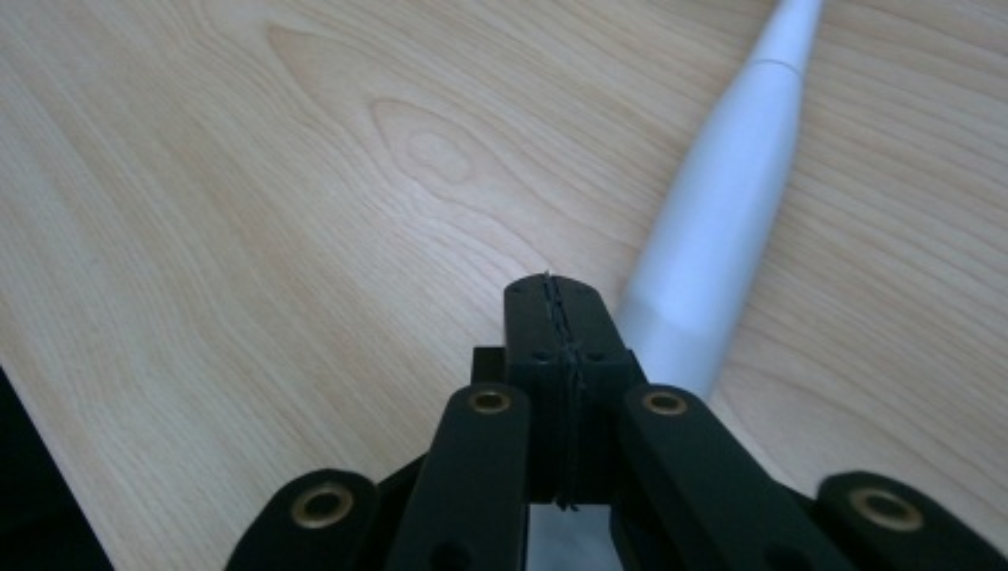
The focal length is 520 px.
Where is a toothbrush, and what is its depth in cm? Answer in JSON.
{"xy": [688, 289], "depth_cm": 10.1}
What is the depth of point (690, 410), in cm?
6.9
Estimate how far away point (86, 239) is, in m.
0.16
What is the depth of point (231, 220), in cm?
15.5
